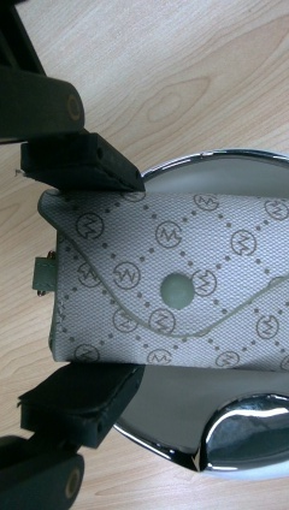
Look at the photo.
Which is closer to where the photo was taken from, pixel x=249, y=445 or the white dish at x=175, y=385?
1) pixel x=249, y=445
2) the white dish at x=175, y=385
1)

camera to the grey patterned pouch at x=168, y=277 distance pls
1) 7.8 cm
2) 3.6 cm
1)

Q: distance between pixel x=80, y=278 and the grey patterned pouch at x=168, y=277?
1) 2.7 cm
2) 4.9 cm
1)

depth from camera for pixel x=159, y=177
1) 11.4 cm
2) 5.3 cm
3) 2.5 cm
1)

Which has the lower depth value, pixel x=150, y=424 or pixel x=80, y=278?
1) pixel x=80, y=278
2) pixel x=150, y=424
1)

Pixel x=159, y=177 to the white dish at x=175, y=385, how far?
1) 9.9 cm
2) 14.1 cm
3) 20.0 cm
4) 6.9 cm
1)

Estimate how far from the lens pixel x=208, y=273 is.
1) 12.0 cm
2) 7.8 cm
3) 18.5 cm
2)

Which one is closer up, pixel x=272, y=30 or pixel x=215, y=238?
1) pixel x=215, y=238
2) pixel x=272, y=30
1)

